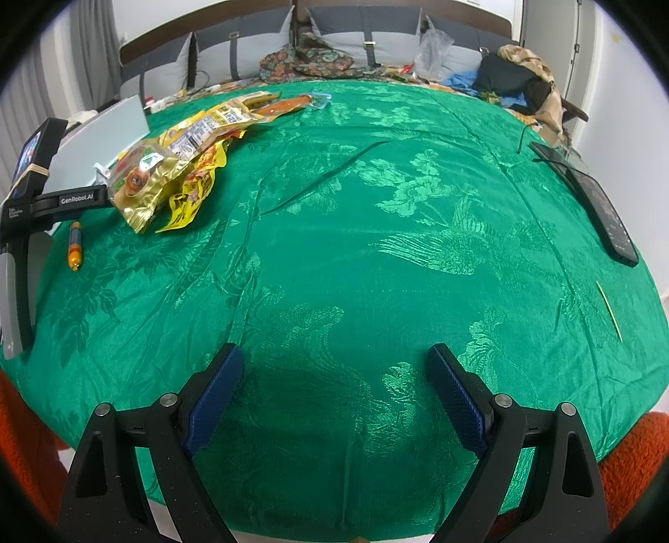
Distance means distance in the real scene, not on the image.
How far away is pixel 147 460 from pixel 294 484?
7.7 cm

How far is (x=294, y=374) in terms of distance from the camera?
0.11 m

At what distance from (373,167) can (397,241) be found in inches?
3.69

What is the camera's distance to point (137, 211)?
154mm

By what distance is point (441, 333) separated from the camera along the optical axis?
0.406ft

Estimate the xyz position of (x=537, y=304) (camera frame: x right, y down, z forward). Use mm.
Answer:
(135, 18, 129)

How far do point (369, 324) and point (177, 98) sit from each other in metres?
1.43

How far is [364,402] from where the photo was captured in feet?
0.35

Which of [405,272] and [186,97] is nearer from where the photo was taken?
[405,272]

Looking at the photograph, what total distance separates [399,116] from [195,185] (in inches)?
11.51

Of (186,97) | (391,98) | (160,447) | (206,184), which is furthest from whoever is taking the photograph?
(186,97)

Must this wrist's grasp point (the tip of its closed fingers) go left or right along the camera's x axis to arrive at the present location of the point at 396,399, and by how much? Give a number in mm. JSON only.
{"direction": "right", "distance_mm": 28}

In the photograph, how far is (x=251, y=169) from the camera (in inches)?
8.75

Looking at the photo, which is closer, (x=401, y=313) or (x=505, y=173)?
(x=401, y=313)

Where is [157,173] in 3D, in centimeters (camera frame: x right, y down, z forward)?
(-13.6, -8.1, 15.7)

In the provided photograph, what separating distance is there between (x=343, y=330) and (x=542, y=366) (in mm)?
121

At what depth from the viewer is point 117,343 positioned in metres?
0.12

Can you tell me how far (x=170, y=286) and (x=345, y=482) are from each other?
5.91 inches

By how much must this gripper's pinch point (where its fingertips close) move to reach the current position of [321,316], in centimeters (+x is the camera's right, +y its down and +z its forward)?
(-0.6, -1.6, 0.3)

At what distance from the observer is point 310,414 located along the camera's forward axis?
0.338ft

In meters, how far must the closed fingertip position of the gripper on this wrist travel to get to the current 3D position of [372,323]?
0.02

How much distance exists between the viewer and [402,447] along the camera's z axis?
9.2cm

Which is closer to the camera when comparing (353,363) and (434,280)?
(353,363)

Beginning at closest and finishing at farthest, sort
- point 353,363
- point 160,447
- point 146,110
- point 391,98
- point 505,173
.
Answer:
point 160,447, point 353,363, point 505,173, point 391,98, point 146,110

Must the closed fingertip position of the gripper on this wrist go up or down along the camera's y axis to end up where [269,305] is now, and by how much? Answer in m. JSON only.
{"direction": "up", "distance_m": 0.021}

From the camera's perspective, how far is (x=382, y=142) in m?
0.25

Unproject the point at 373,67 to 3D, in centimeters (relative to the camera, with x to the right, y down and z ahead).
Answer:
(17.4, -87.1, 80.5)
